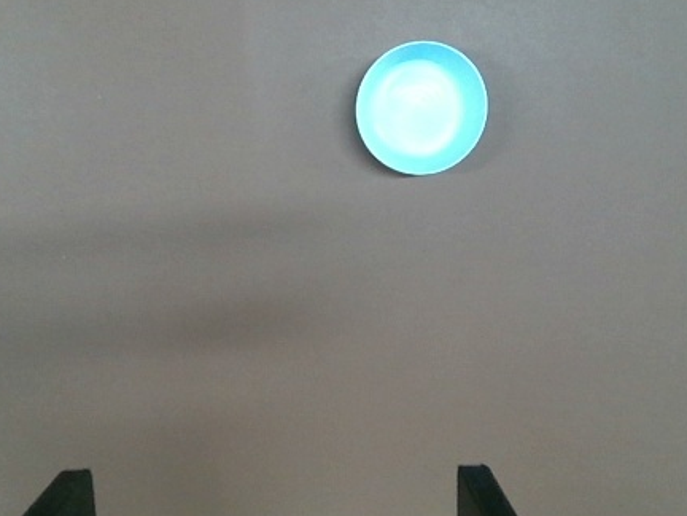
<question>Tell me the width of the blue bowl in the real world.</question>
<answer>0.124 m</answer>
<question>distance from camera to the blue bowl?</question>
<answer>0.603 m</answer>
